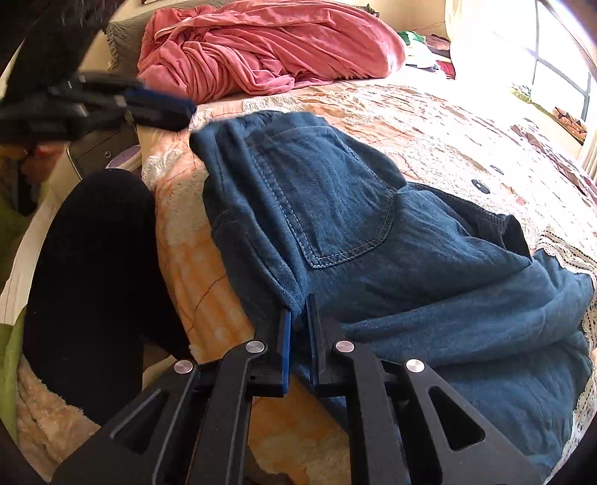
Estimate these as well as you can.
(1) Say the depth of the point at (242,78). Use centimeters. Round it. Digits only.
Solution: 47
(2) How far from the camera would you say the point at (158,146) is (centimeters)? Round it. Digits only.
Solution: 31
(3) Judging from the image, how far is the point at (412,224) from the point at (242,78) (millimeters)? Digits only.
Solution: 589
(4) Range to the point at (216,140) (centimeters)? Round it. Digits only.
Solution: 15
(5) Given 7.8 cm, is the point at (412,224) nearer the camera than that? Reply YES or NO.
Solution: NO.
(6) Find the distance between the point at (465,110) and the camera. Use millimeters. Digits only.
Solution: 485
